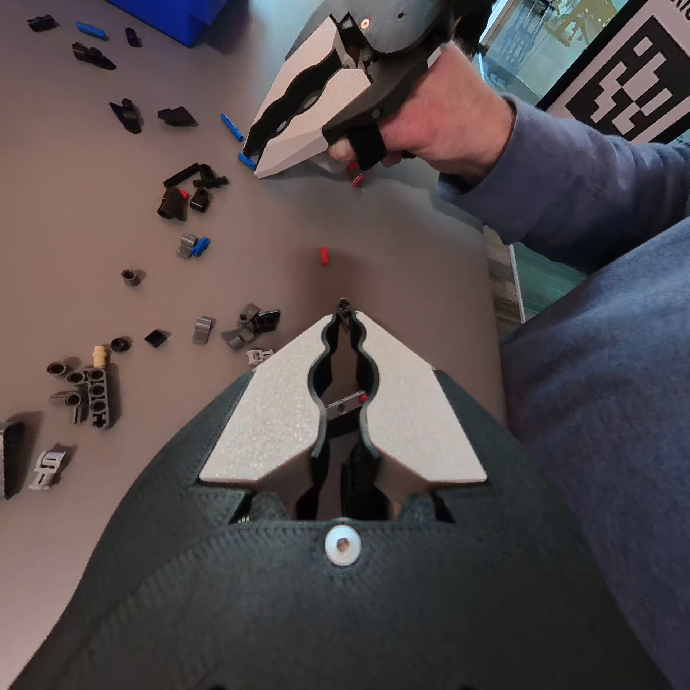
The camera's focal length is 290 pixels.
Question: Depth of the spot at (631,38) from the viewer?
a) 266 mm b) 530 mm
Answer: b

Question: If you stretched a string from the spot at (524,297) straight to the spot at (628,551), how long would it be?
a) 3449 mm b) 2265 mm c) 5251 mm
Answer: b

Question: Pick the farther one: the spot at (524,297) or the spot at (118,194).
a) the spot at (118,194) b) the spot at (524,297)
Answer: b

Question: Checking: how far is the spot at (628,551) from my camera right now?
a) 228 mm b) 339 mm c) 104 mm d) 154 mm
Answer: d

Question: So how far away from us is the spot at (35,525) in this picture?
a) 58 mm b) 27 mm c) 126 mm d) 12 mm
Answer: c

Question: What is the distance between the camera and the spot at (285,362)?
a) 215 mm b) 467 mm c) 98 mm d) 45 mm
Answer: c

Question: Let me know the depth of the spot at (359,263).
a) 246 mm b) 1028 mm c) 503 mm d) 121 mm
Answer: a

